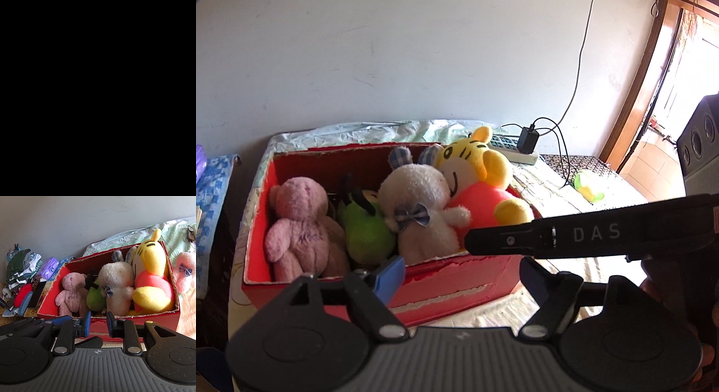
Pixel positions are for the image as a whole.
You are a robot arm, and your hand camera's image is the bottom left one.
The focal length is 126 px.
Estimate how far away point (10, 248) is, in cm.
92.1
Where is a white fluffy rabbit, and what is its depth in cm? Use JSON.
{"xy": [116, 284], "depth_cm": 24.0}
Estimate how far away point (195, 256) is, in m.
0.257
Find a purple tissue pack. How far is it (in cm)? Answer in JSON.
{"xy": [49, 268], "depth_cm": 70.4}
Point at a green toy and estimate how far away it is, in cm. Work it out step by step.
Pixel: (95, 298)
Endpoints: (96, 289), (96, 311)
Size in the image = 311 − 289 = 22 px
Physical size ≈ 5.2 cm
Depth = focal length × physical size ÷ size in the image = 126 × 5.2 ÷ 22 = 29.8 cm
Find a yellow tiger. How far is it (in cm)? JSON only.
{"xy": [150, 281], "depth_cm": 18.9}
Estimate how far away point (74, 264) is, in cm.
38.0
